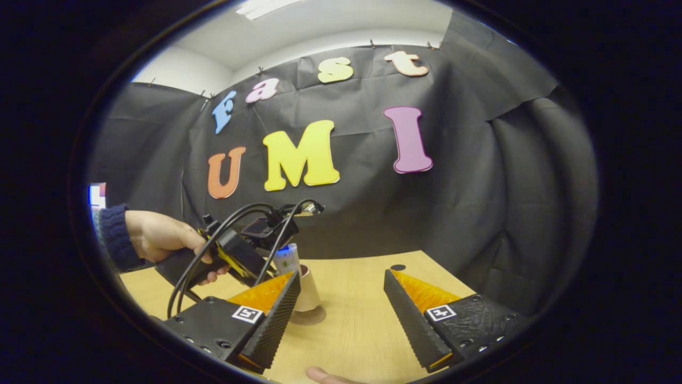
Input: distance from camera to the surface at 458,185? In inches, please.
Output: 21.8 in.
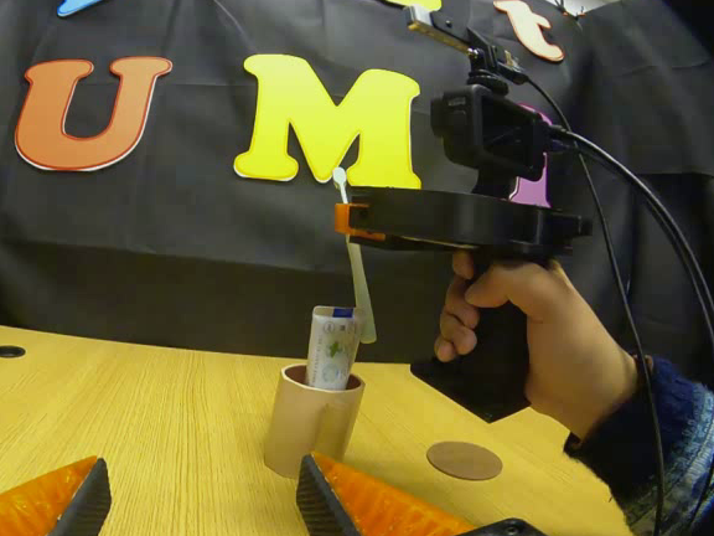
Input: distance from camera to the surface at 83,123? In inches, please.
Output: 20.6 in.
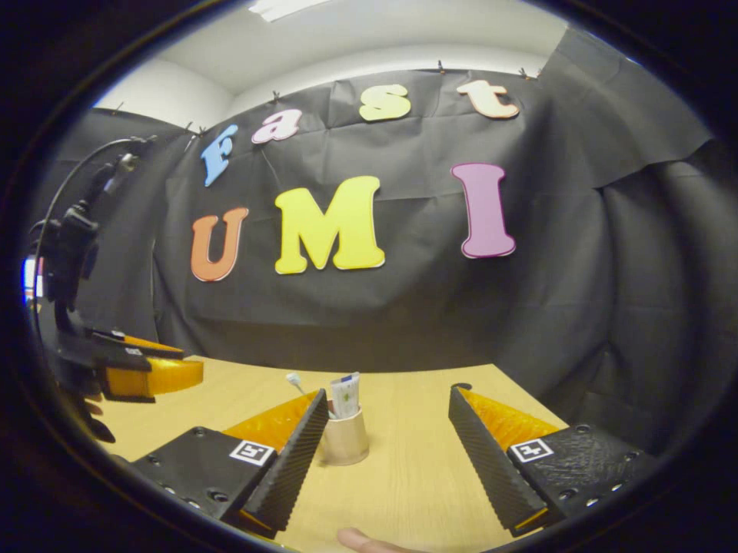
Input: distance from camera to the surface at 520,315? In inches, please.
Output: 23.2 in.
